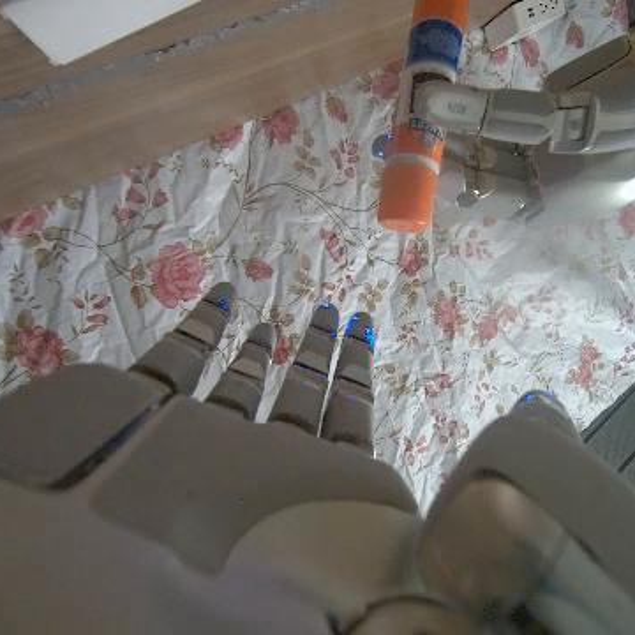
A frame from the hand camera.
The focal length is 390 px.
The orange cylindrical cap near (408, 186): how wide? About 25 millimetres.
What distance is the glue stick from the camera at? Close to 189 millimetres.
